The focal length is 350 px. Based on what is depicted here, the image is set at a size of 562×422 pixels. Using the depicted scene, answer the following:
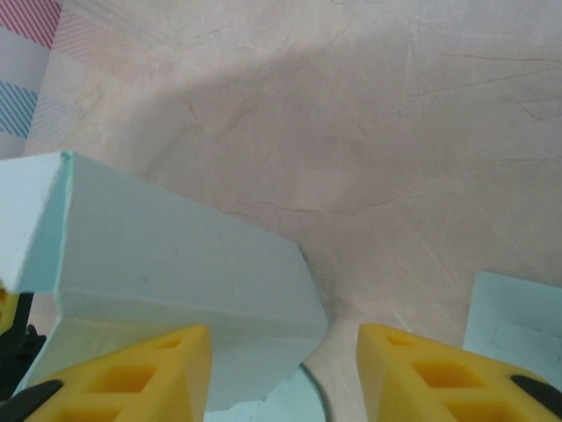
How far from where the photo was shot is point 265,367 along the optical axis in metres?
0.133

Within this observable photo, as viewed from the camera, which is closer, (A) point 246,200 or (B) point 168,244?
(B) point 168,244

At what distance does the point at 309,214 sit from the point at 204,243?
6.2 cm

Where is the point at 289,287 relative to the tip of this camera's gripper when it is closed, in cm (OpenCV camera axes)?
(0.3, -0.6, 4.1)

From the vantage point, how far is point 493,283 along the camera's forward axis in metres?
0.106

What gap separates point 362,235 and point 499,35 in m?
0.085

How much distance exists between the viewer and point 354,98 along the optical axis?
0.508 ft

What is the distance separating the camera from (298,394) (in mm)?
146

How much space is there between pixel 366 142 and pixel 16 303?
0.179 meters

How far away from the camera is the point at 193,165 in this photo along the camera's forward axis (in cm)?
23.2

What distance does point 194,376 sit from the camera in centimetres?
7.9

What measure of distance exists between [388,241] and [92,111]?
0.382m

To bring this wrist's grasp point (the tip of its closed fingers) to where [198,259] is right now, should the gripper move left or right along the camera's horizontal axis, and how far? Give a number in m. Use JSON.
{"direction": "left", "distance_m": 0.025}

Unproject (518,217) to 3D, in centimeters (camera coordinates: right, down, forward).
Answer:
(7.5, 0.2, 10.6)

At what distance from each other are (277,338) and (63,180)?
0.082 meters

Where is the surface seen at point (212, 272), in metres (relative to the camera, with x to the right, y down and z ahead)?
(-0.020, 0.019, 0.106)

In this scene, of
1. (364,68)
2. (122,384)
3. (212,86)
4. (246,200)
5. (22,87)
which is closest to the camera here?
(122,384)

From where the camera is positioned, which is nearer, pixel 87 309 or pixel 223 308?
pixel 87 309

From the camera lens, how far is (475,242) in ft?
0.370

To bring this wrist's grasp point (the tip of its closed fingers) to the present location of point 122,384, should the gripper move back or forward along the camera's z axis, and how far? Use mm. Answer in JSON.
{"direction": "back", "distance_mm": 20}

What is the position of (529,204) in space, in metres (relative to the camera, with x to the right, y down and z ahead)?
(0.077, -0.002, 0.105)

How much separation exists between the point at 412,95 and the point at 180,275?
111 mm

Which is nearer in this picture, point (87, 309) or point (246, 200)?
point (87, 309)

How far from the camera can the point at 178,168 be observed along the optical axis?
24.4 centimetres

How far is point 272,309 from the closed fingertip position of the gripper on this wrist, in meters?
0.026

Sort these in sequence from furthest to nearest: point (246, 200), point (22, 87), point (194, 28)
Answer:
point (22, 87) > point (194, 28) > point (246, 200)

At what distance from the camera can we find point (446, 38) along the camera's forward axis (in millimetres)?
131
